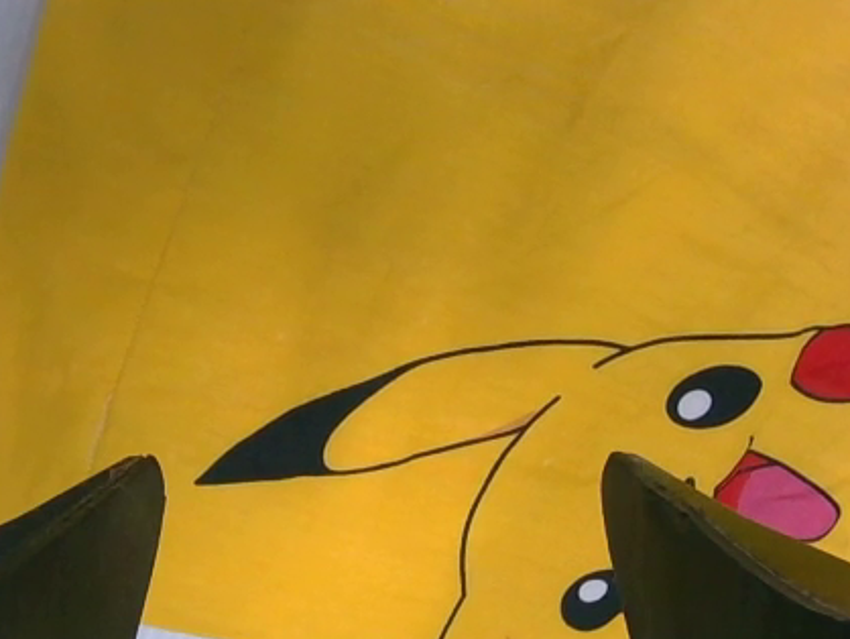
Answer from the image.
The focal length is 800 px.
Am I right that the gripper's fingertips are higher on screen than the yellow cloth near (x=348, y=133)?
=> No.
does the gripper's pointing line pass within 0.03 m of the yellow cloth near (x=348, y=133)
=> Yes.
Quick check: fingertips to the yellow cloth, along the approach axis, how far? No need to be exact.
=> Roughly 0.09 m.
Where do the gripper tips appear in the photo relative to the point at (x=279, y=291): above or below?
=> Below.
